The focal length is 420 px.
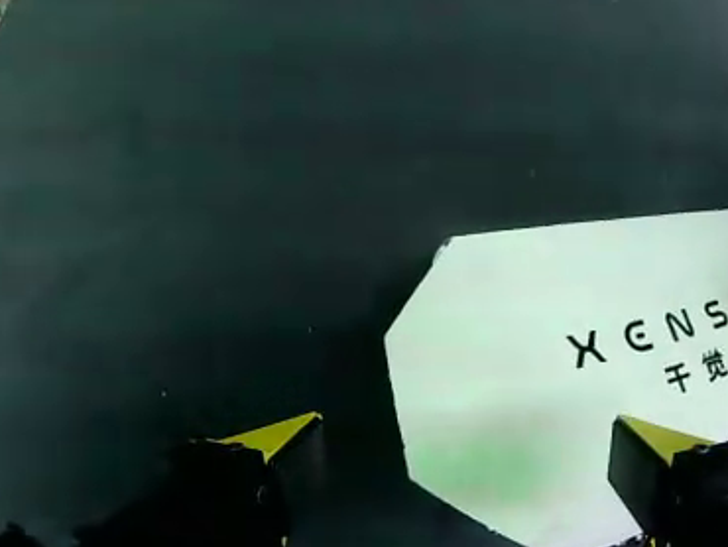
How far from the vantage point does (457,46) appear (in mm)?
247

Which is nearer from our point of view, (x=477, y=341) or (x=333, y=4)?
(x=477, y=341)

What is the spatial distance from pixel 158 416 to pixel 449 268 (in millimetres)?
191

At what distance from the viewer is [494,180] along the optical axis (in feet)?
0.75

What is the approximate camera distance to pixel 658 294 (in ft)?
0.55

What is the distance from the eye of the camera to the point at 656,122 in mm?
231

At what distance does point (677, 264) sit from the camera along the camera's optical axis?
17.2cm

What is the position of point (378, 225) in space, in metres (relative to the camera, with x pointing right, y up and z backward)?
(0.008, 0.027, -0.229)

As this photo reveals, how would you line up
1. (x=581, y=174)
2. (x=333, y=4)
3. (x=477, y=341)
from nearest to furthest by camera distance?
1. (x=477, y=341)
2. (x=581, y=174)
3. (x=333, y=4)

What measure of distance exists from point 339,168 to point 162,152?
0.12 meters

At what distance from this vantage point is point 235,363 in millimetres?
222

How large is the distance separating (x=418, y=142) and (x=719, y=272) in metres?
0.19

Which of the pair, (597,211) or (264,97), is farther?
(264,97)

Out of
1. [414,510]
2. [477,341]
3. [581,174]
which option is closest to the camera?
[477,341]

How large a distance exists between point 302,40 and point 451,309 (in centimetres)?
21.0

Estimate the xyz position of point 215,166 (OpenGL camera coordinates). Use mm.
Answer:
(-95, 64, -241)

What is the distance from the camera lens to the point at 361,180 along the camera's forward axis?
0.768 ft

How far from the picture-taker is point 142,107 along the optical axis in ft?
0.83

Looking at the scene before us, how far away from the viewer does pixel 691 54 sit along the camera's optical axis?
241 millimetres

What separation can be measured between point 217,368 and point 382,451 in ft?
0.34

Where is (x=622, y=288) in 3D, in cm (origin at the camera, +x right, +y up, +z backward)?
(12.2, -0.7, -17.0)

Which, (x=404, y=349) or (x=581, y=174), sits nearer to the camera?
(x=404, y=349)

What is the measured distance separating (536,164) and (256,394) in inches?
8.30
